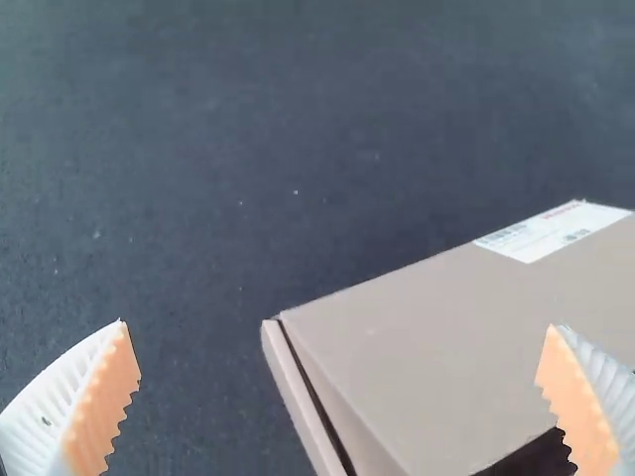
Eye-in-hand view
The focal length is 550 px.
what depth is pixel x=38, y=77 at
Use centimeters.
35 centimeters.
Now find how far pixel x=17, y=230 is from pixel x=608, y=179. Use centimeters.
44 centimeters.
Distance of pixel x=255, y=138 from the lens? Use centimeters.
35 centimeters.
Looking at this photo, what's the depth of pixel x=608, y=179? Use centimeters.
39 centimeters.
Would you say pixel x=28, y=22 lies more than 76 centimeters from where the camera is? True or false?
False.
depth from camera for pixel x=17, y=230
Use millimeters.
303 millimeters.
